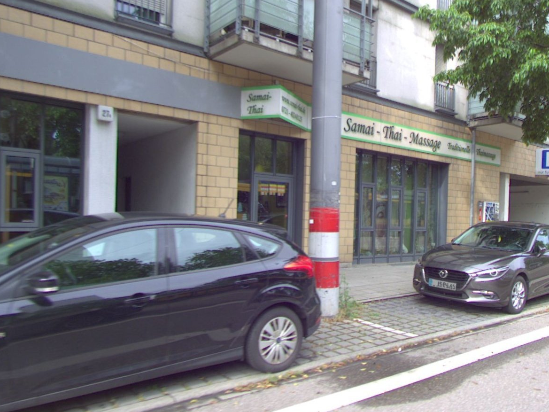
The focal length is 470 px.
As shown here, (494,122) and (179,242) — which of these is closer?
(179,242)

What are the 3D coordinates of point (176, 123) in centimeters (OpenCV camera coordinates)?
(-195, -161, 975)

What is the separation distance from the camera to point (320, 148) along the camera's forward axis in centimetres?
1088

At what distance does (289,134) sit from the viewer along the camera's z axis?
34.4 feet

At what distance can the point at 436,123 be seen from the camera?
44.6ft

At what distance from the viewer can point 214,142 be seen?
9.47 metres

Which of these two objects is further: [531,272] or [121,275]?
[531,272]

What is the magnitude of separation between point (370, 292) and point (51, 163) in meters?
6.02

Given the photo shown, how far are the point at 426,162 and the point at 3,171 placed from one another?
1097cm

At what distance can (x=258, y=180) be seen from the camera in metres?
10.5

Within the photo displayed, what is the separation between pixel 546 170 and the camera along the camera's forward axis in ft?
56.4

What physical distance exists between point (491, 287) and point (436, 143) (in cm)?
744

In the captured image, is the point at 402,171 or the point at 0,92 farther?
the point at 402,171

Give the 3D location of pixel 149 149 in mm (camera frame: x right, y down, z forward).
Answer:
(-2945, -1294, 11492)

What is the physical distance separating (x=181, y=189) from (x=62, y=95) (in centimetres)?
286

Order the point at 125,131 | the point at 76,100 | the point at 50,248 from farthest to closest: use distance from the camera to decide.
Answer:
the point at 125,131, the point at 76,100, the point at 50,248

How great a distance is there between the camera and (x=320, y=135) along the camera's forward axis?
36.0 feet

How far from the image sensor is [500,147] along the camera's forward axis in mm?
15701

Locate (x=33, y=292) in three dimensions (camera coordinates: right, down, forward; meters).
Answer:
(-1.64, 0.58, 3.36)

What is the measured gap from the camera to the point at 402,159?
13402 millimetres

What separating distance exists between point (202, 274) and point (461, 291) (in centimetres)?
484

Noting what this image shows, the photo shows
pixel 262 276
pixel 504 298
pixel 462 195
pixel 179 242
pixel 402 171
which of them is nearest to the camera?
pixel 179 242

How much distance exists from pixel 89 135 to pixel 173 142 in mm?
2297
